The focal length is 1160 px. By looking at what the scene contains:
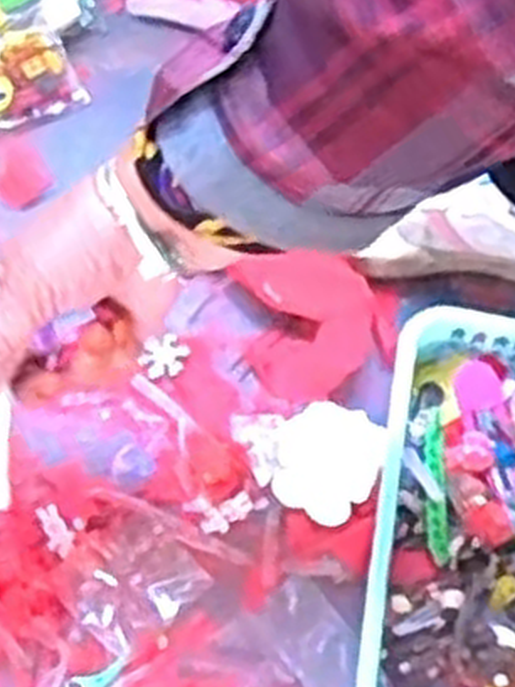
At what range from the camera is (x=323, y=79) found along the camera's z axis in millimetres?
400

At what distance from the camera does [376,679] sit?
1.802 feet

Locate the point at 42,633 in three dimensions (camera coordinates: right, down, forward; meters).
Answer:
(-0.104, 0.139, 0.563)

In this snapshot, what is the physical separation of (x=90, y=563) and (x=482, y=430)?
0.693 ft

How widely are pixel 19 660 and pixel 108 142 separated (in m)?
0.313

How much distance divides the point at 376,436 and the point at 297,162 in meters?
0.243

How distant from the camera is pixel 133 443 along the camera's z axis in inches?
24.39

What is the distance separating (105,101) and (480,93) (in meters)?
0.381

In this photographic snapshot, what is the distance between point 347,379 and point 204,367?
0.256ft

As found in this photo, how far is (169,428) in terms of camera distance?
2.051 feet

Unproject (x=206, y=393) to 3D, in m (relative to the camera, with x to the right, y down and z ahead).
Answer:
(-0.029, 0.027, 0.638)

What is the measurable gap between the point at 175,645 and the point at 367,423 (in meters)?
0.156

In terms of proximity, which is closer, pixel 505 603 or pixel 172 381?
pixel 505 603

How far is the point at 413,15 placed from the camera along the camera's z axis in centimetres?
36.9

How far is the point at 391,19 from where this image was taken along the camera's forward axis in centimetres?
37.3

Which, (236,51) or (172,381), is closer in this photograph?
(236,51)

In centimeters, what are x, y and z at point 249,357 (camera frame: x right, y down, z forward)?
(-0.5, 0.7, 64.9)

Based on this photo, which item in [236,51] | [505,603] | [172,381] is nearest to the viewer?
[236,51]

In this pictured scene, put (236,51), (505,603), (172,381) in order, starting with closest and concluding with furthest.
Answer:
1. (236,51)
2. (505,603)
3. (172,381)

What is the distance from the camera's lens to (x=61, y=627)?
22.28 inches

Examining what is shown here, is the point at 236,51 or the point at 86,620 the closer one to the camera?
the point at 236,51

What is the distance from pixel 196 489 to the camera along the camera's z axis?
0.610 metres

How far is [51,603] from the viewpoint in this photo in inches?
22.43
